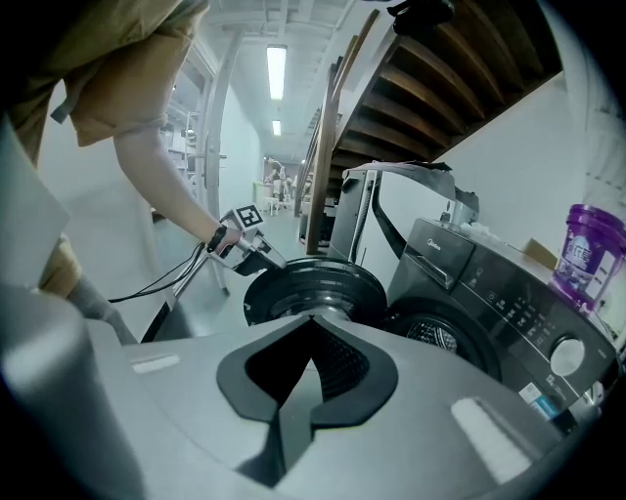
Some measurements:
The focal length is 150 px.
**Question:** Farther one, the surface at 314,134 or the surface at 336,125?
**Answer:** the surface at 314,134

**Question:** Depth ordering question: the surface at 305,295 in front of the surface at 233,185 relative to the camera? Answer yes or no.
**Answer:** yes

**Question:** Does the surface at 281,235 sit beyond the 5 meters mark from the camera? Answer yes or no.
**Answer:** no

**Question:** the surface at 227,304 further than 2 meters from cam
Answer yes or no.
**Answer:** no

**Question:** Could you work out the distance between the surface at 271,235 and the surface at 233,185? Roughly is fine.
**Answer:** 1.2 meters

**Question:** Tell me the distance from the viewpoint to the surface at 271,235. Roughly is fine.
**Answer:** 2.3 meters

